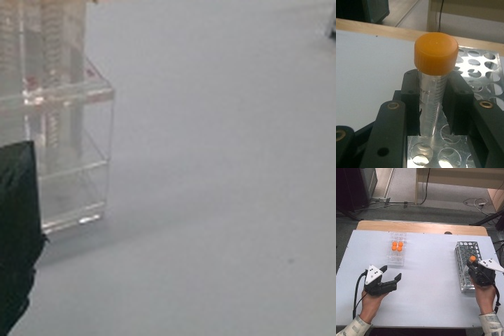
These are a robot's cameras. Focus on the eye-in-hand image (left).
Distance of point column 248, row 50 from the lens, in centimeters? Number only.
Answer:
38.6
how far away is point column 289, row 148 from the camera in this shot
Use centimeters. Number only.
Answer:
29.9
How far away does point column 139, row 80 sit from the point where this was shot, in centimeters? Number only.
Answer:
33.1
Estimate the depth separation of point column 196, row 91 relative to point column 219, row 266. Use centimeters. Number only.
Answer:
10.7
What's the distance between point column 219, row 266 and point column 196, row 91, in centimeters? Number only.
Answer:
14.3
